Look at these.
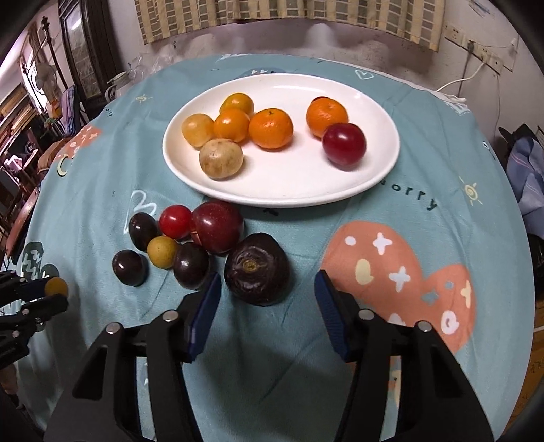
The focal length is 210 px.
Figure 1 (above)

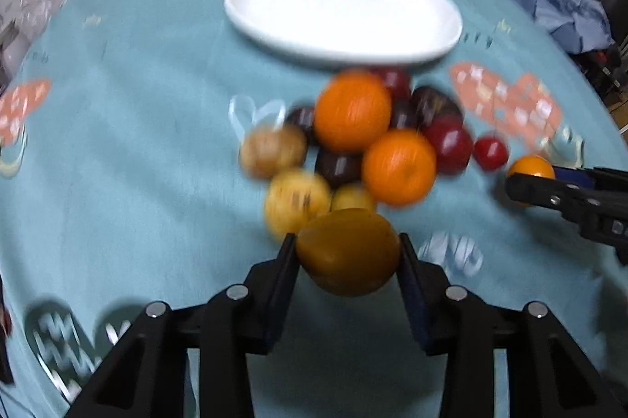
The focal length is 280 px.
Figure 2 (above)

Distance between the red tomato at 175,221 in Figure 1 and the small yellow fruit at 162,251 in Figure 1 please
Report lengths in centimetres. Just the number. 2.5
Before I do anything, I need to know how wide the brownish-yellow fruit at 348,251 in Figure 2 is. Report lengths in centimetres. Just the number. 3.8
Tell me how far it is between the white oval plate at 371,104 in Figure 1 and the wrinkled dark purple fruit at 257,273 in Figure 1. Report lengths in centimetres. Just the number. 24.0
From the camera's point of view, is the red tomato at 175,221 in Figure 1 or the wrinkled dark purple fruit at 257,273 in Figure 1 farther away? red tomato
